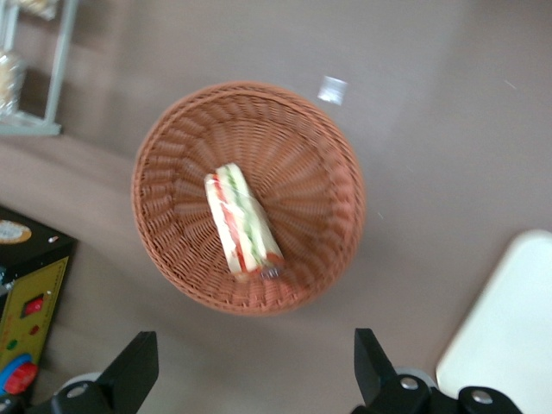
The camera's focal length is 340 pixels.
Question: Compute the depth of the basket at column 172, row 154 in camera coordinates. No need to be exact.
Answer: 44 cm

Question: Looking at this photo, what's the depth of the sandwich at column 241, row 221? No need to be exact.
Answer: 38 cm

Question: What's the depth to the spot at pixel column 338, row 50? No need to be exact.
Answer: 42 cm

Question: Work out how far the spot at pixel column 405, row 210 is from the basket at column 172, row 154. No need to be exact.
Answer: 32 cm

